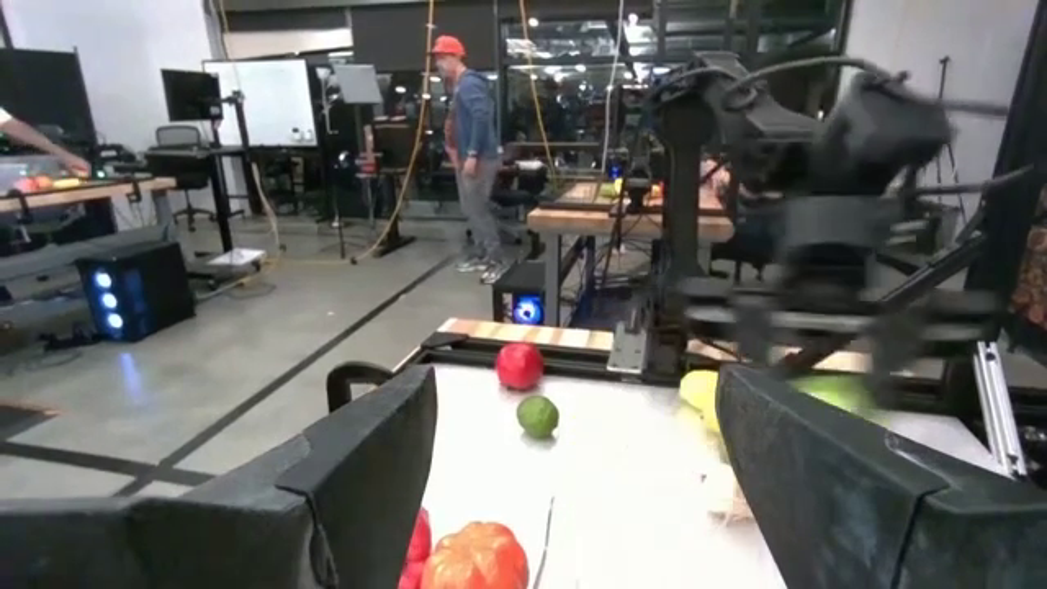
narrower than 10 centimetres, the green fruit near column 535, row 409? Yes
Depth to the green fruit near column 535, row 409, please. 638 millimetres
